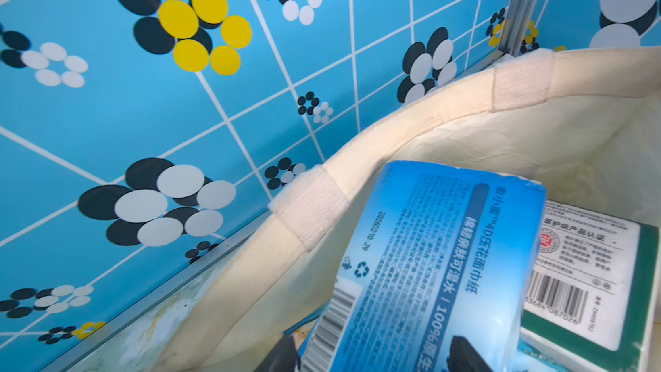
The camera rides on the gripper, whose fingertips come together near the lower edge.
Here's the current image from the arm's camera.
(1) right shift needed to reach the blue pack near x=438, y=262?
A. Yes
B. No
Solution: A. Yes
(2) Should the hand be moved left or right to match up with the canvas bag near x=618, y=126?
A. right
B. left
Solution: A. right
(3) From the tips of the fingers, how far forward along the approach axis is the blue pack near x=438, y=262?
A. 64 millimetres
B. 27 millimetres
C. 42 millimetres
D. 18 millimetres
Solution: C. 42 millimetres
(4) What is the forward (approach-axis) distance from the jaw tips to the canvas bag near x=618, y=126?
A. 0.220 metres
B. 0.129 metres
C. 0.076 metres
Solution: B. 0.129 metres
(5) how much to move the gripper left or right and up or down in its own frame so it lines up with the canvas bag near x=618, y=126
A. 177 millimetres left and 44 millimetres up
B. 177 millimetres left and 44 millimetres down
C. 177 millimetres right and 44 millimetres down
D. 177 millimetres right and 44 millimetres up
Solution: D. 177 millimetres right and 44 millimetres up
